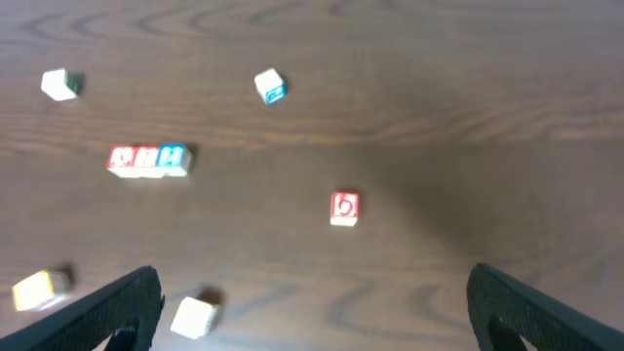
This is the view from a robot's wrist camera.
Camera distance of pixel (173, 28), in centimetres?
roughly 52.8 centimetres
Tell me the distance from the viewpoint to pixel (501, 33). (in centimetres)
roughly 49.3 centimetres
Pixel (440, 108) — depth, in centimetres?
roughly 44.4 centimetres
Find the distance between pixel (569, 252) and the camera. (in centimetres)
roughly 36.0 centimetres
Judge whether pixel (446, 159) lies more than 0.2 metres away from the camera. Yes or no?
yes
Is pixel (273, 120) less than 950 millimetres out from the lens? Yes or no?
yes
